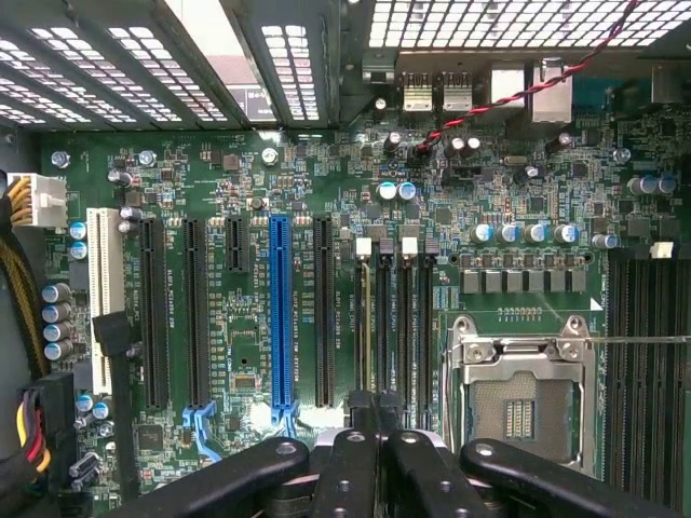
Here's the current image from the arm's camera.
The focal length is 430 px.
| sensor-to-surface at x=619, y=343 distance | 206 mm |
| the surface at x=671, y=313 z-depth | 208 mm |
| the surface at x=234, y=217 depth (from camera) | 197 mm |
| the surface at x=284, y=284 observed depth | 200 mm |
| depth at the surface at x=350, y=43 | 161 mm |
